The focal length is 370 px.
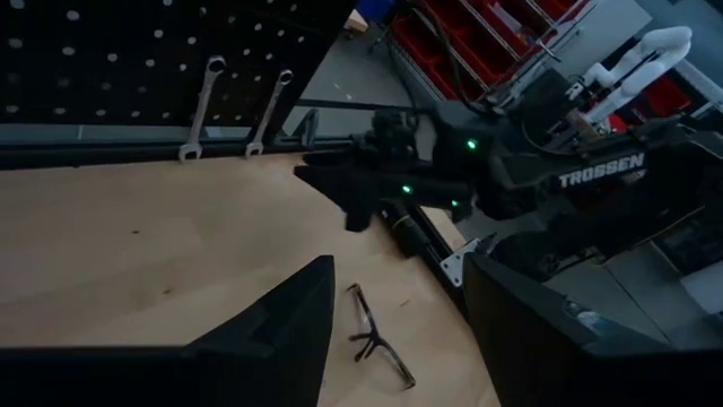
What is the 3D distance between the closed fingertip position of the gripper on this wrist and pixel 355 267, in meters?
0.44

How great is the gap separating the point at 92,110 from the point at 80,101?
15 mm

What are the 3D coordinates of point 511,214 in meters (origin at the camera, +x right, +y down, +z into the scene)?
(0.168, 0.008, 0.416)

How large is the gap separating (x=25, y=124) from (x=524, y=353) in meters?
0.44

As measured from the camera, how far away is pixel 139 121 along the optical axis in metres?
0.40

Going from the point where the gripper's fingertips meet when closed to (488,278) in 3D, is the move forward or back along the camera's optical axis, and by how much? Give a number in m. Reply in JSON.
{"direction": "back", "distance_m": 0.023}

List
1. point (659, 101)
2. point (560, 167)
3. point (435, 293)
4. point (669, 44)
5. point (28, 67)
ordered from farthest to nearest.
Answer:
1. point (659, 101)
2. point (669, 44)
3. point (435, 293)
4. point (560, 167)
5. point (28, 67)

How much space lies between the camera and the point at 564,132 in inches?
91.39

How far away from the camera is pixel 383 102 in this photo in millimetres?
3061

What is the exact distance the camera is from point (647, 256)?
4.54 metres

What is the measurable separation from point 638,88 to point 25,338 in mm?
2618

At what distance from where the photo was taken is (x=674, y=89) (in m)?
3.46

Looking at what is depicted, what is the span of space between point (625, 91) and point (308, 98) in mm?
1867

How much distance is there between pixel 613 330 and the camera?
6.2cm

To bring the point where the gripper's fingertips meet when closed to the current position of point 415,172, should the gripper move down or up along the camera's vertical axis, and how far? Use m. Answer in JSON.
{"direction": "up", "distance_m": 0.059}

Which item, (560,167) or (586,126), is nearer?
(560,167)

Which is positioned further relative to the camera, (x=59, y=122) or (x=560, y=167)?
(x=560, y=167)

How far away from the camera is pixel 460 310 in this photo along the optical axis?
631mm

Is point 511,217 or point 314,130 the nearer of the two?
point 511,217

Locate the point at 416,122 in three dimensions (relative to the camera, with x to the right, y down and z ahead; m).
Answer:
(0.058, -0.093, 0.402)

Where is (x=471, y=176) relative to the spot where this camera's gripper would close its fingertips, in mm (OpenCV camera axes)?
(109, -52, 293)

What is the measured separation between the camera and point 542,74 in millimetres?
3276

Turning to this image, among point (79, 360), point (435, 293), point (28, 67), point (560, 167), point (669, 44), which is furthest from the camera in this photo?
point (669, 44)

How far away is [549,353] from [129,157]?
1.517 ft

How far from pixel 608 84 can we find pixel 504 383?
2624 mm

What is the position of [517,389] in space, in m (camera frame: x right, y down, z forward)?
(0.032, 0.038, 0.075)

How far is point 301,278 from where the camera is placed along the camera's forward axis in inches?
3.36
